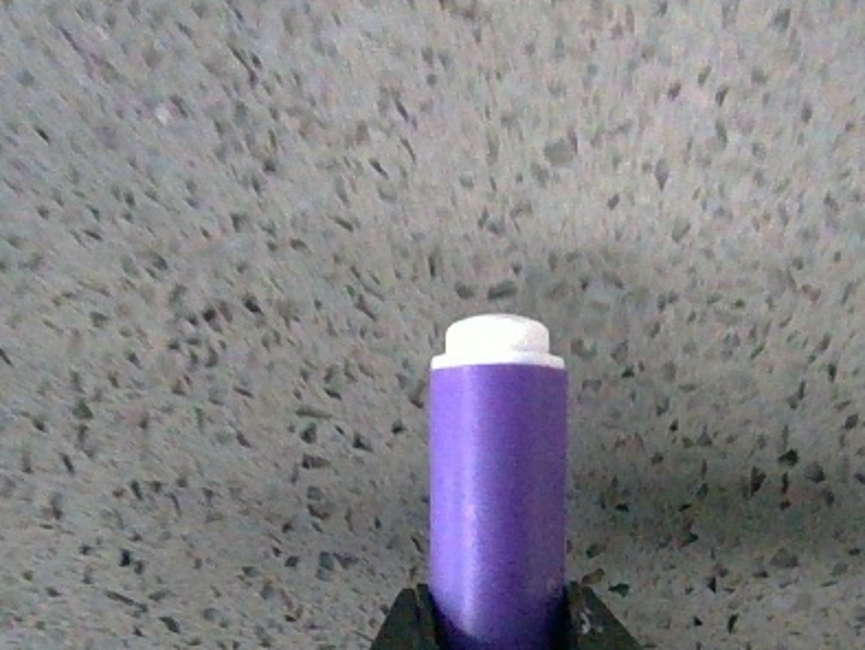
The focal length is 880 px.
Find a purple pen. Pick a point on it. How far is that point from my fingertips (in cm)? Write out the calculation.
Where the fingertips would meet: pixel (485, 623), depth ≈ 10.2 cm
Purple pen: pixel (499, 394), depth ≈ 9.2 cm
Ahead = object depth - fingertip depth = 9.2 - 10.2 = -1.0 cm
Right of the fingertips ≈ 0.1 cm
Down from the fingertips ≈ -2.6 cm
Total distance = √(ahead² + right² + down²) = √((-1.0)² + 0.1² + (-2.6)²) = 2.8 cm
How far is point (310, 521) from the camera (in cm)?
11.5
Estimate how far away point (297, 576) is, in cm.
11.5
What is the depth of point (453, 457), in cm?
9.3
